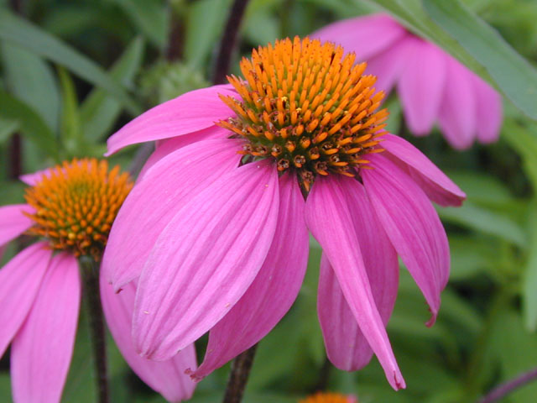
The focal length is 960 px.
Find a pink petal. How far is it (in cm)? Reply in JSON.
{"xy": [349, 265], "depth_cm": 17.8}
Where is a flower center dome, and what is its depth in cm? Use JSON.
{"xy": [307, 109], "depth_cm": 20.1}
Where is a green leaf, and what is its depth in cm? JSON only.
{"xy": [105, 103], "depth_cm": 33.6}
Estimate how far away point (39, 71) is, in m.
0.353
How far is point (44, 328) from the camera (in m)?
0.201
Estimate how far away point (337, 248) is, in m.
0.180
